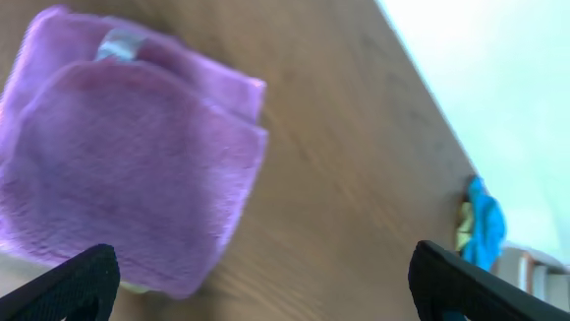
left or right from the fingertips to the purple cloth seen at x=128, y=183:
left
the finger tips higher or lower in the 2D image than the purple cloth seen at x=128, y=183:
lower
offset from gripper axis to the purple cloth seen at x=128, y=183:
8 cm to the left, 4 cm down
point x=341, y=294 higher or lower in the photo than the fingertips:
lower
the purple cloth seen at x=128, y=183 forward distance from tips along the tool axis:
10 cm
